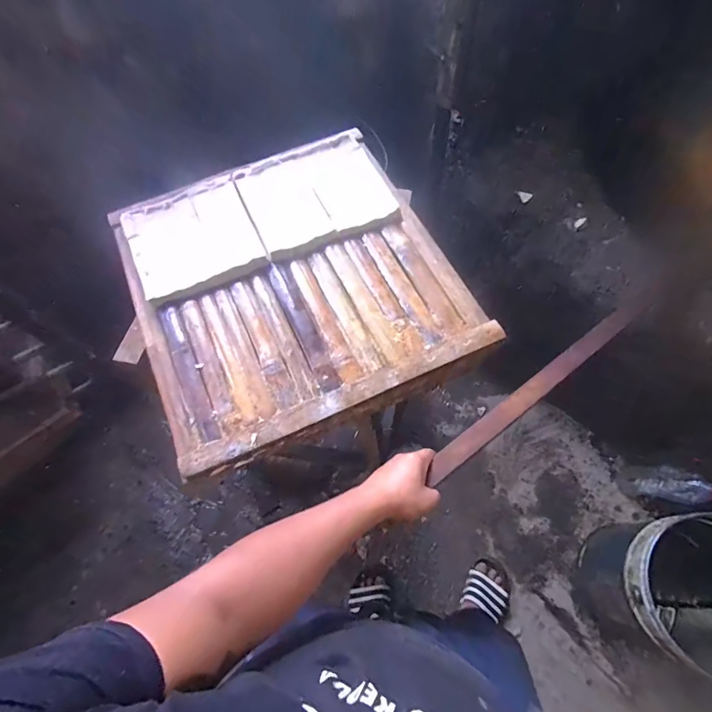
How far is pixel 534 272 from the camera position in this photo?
1.09 m

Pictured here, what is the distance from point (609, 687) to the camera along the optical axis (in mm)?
1080

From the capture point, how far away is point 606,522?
48.44 inches

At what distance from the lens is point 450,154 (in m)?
1.17

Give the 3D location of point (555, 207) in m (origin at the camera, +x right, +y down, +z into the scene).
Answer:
(0.480, -0.356, 1.011)

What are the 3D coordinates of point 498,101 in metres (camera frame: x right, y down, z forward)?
(0.353, -0.630, 1.040)

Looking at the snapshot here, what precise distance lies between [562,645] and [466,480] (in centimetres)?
49.0

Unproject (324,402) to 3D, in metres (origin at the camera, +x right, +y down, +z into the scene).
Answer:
(-0.048, 0.072, 0.656)

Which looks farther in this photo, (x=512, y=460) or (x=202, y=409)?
(x=512, y=460)

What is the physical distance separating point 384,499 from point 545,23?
3.435ft

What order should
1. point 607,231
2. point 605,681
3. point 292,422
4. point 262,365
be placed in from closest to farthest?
point 292,422 < point 262,365 < point 607,231 < point 605,681

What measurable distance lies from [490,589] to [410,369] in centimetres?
87.5

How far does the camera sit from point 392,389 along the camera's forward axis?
659mm

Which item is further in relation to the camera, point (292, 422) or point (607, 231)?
point (607, 231)

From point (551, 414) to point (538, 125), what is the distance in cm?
83.2

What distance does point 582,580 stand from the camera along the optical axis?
1161 millimetres

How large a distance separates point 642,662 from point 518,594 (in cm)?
31.0

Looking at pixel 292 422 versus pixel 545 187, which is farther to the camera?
pixel 545 187

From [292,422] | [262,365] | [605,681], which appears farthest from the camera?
[605,681]

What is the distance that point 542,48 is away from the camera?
3.083 feet

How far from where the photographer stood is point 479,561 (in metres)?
1.25

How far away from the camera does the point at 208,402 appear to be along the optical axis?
68.8cm

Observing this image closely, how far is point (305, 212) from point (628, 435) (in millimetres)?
1117
